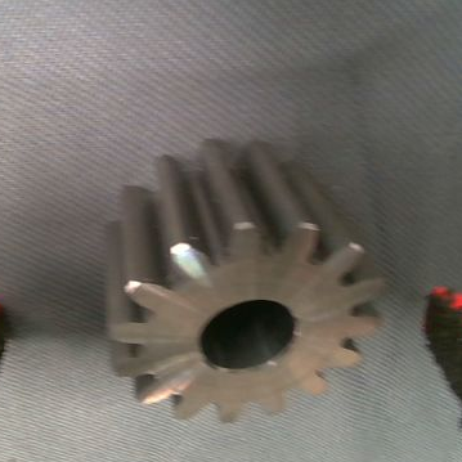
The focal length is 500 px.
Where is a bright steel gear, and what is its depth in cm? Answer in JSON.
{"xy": [212, 308], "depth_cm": 7.5}
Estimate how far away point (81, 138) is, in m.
0.083
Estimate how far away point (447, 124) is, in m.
0.090
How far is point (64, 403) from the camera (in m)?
0.115
